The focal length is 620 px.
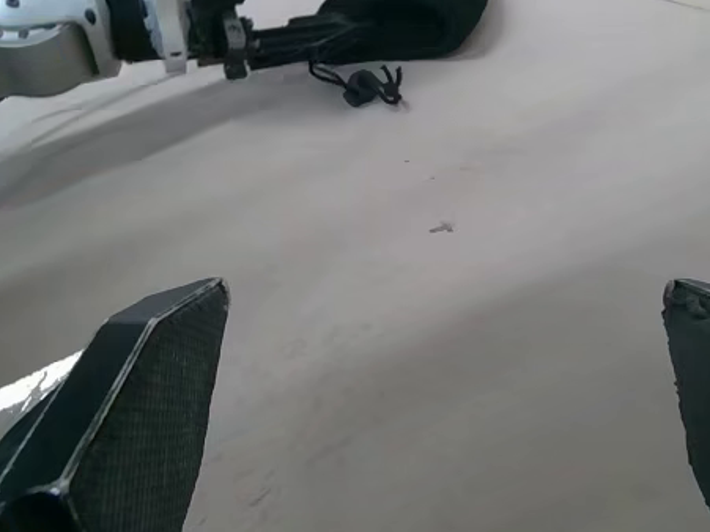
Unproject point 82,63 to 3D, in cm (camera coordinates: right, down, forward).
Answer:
(-13.7, -10.2, 31.0)

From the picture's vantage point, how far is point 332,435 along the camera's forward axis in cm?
17.0

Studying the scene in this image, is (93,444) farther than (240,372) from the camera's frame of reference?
No

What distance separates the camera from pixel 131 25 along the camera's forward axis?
0.31m

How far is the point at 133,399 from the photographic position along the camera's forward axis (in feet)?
0.23

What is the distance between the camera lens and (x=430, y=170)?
0.25 m

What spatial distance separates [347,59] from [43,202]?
0.18 m

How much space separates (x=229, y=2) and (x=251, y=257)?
0.15 m

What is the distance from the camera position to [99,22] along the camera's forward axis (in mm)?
298

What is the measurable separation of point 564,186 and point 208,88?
0.24m

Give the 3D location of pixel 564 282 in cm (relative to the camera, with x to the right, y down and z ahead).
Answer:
(6.5, 0.5, 18.9)

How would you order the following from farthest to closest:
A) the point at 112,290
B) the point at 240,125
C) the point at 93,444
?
the point at 240,125 → the point at 112,290 → the point at 93,444

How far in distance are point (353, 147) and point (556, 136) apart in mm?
90

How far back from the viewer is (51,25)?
0.29 meters

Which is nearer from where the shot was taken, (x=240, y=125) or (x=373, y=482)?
(x=373, y=482)

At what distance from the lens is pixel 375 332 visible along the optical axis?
7.65 inches

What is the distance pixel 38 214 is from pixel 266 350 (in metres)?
0.17

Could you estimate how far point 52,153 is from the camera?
0.36 metres

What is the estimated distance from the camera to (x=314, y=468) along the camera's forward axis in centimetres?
16.4

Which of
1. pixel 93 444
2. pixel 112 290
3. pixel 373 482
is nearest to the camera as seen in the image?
pixel 93 444

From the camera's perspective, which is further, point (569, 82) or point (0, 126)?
point (0, 126)

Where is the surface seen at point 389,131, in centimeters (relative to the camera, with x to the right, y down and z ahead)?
(1.7, -6.3, 28.7)

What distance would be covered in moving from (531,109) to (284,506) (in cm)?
20.0
